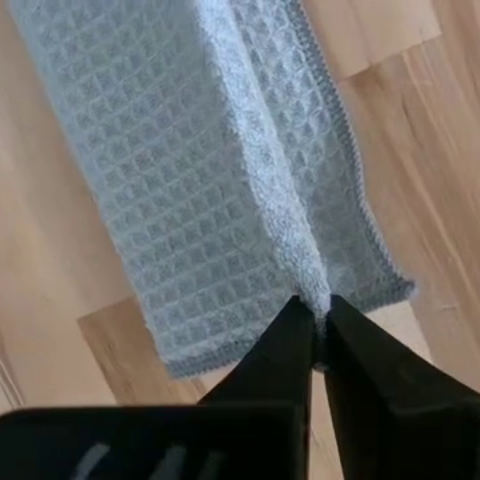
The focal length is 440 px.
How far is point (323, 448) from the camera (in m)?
0.177
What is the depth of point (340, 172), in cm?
15.0
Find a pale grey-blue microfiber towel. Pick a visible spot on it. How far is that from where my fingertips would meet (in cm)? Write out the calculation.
Where the fingertips would meet: at (320, 315), depth: about 10.9 cm
Pale grey-blue microfiber towel: at (192, 91), depth: about 14.5 cm
Forward = object depth - fingertip depth = 14.5 - 10.9 = 3.6 cm
Right of the fingertips: about -3.9 cm
Down from the fingertips: about -6.9 cm
Distance = sqrt(forward^2 + right^2 + down^2) = sqrt(3.6^2 + (-3.9)^2 + (-6.9)^2) = 8.7 cm
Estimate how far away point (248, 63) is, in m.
0.145
